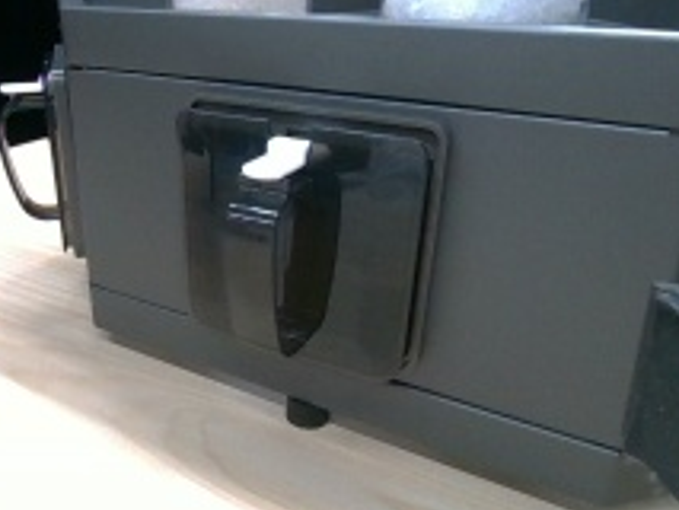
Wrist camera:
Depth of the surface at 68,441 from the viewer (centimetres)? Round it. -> 24
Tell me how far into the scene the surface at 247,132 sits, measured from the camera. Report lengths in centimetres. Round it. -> 22
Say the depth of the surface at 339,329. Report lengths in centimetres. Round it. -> 23
